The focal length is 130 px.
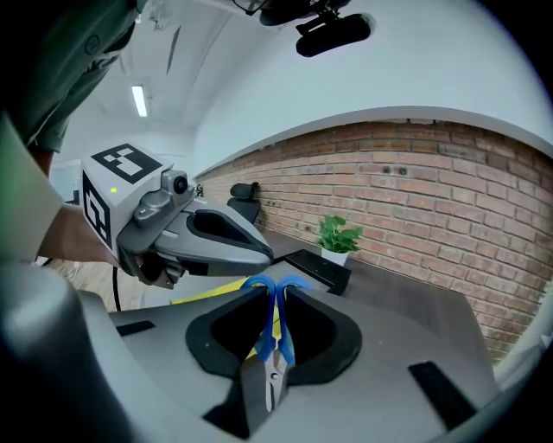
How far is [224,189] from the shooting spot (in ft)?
5.929

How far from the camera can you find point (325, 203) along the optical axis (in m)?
0.701

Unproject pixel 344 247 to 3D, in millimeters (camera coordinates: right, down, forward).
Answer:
(246, 92, 434)

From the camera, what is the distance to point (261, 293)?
99 millimetres

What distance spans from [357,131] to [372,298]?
726 millimetres

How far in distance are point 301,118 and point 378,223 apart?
65.7 cm

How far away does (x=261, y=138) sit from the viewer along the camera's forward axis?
2.807 ft

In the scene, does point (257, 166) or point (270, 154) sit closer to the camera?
point (270, 154)

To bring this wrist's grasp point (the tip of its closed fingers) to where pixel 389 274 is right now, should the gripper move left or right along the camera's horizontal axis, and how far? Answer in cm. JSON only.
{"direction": "right", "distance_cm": 49.3}

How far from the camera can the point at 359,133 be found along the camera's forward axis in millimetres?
505

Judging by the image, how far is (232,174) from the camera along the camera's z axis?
1.556 meters

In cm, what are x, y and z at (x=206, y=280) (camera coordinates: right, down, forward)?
(-23.7, 19.9, 39.1)

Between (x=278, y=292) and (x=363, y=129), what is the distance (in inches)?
30.20

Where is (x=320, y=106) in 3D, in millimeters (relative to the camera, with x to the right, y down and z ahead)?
(220, -564, 496)

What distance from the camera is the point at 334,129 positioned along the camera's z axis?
1.941 feet

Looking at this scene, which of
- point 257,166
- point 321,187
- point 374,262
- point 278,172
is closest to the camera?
point 374,262

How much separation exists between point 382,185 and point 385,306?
1.574ft

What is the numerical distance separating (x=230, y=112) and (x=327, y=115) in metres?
1.364

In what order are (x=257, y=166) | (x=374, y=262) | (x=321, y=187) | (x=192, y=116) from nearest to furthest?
1. (x=374, y=262)
2. (x=321, y=187)
3. (x=257, y=166)
4. (x=192, y=116)

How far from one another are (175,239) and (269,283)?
92 mm

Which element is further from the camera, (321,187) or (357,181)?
(321,187)

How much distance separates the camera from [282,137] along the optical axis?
2.574ft

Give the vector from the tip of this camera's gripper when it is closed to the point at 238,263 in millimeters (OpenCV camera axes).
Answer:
(-26, -16, 6)

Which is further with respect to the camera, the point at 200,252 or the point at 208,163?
the point at 208,163

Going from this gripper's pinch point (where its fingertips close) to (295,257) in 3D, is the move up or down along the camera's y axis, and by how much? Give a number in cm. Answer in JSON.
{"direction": "down", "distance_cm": 6.9}

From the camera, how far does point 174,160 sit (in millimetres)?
2879

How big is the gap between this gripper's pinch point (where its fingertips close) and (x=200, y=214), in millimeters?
106
